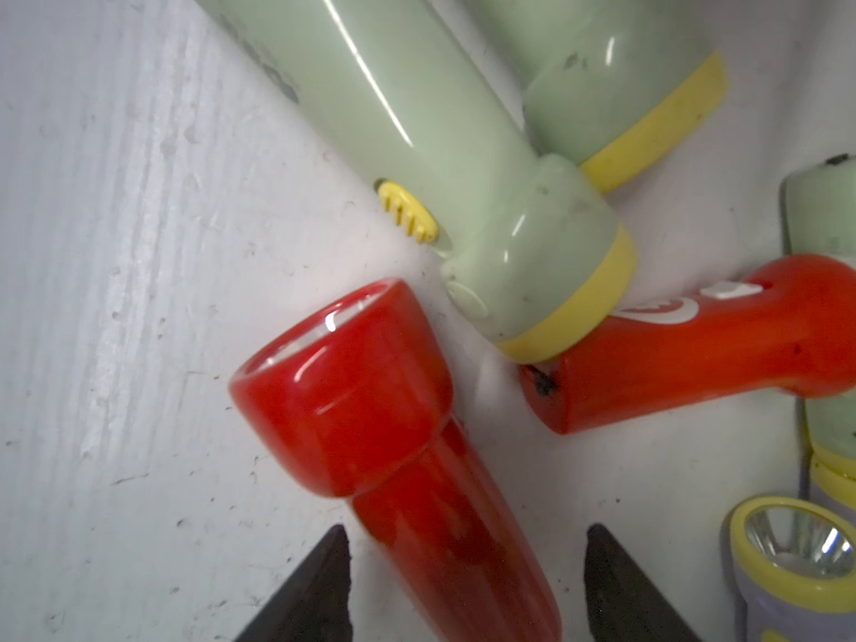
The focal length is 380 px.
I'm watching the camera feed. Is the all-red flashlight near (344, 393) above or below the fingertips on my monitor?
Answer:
The all-red flashlight near (344, 393) appears above the fingertips in the frame.
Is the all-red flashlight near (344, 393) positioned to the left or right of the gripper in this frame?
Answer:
Pretty sure it's left.
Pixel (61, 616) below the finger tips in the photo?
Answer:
Yes.
